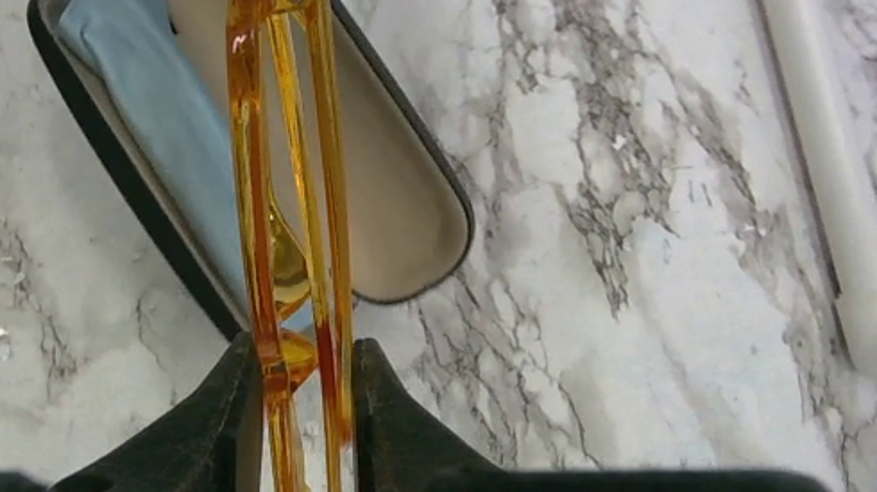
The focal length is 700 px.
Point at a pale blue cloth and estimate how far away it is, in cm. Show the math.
Location: (115, 27)
Opposite edges: (146, 157), (217, 111)
Size in the image = sqrt((217 - 146)**2 + (157 - 111)**2) = 85 px
Actual size ~ 2.9 cm
Depth = focal length * actual size / size in the image = 700 * 2.9 / 85 = 23.9 cm
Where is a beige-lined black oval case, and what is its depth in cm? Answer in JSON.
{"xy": [408, 210], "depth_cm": 25.6}
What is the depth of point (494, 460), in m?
0.331
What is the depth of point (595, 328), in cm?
35.0
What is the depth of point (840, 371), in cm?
37.5
